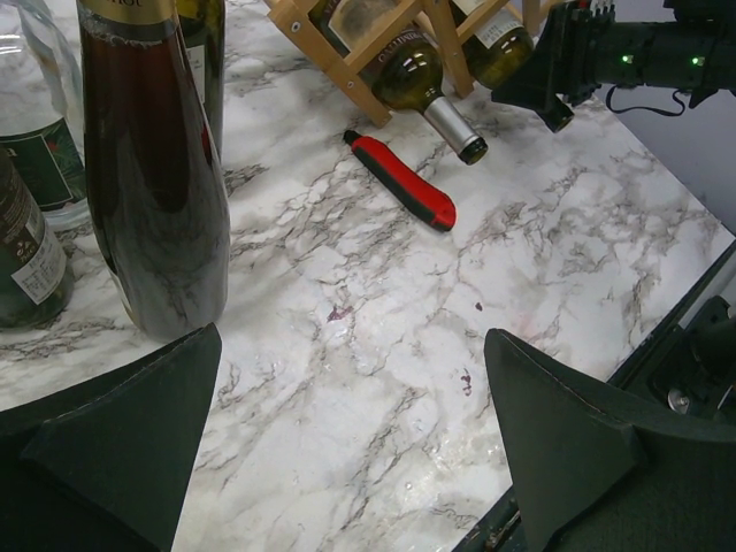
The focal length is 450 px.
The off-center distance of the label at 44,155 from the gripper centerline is 8.3 in to the left.
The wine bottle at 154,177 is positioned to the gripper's left.
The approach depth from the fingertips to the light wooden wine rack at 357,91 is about 13.5 in.
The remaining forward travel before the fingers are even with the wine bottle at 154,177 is 3.3 in.
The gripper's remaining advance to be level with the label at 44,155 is 6.9 in.
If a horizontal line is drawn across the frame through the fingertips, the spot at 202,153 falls above it.
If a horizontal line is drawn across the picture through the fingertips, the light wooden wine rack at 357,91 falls above it.
